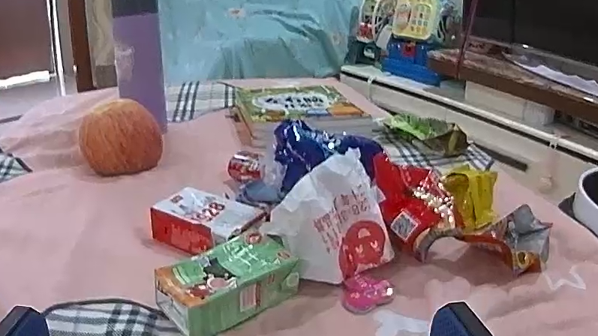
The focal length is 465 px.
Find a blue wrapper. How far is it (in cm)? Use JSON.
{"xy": [308, 144], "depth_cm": 32.6}
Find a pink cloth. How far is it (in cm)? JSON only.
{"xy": [124, 252], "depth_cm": 35.9}
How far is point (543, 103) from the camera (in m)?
1.121
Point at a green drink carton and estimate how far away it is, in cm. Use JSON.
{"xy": [229, 287], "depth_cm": 27.3}
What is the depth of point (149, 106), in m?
0.599
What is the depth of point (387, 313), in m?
0.285
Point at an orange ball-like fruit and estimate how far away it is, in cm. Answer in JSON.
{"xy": [121, 138], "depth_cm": 48.4}
